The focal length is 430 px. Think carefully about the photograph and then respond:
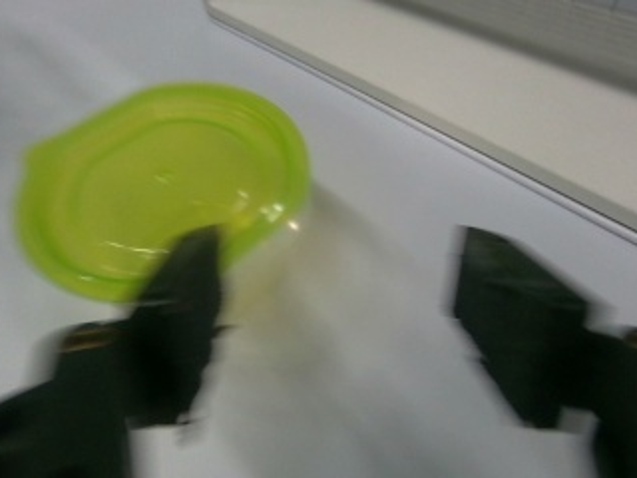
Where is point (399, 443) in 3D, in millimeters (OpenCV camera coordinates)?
(28, 72, 154)

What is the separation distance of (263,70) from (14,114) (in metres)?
0.17

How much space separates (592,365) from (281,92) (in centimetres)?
24.8

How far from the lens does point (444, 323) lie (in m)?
0.18

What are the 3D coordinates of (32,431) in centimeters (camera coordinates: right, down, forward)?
(-3.5, 2.3, 5.0)

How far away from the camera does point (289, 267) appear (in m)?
0.20

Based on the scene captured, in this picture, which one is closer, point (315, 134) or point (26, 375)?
point (26, 375)

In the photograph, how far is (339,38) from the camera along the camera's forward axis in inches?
11.44

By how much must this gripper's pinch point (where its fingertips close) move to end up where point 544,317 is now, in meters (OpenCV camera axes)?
(0.034, 0.004, -0.041)

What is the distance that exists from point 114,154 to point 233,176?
0.171 ft

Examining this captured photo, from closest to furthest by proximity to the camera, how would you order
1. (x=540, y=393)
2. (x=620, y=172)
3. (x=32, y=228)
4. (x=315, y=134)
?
(x=540, y=393), (x=32, y=228), (x=620, y=172), (x=315, y=134)

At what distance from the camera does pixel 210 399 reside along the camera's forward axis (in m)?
0.17

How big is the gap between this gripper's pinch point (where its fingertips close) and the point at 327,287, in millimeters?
81

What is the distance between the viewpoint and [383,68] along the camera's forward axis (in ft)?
0.88

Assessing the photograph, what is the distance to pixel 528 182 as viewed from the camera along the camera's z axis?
22.1 cm

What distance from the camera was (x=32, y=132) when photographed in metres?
0.27

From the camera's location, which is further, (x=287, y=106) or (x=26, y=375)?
(x=287, y=106)

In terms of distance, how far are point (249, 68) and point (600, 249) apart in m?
0.24

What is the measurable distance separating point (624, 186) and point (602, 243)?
0.03 m

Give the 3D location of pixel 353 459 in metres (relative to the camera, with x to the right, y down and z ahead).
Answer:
(0.012, 0.077, 0.151)

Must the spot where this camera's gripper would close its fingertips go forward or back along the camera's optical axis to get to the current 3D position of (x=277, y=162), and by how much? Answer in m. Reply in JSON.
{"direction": "forward", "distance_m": 0.042}

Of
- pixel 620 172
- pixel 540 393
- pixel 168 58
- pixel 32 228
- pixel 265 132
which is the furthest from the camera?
pixel 168 58

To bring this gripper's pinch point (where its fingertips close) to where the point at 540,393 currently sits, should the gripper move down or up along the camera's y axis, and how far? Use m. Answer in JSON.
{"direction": "down", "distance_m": 0.018}

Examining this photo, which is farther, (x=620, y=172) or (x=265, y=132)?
(x=620, y=172)

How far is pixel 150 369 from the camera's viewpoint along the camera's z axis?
2.78 inches

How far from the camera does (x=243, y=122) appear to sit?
0.17 meters

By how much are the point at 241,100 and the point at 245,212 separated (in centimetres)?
5.6
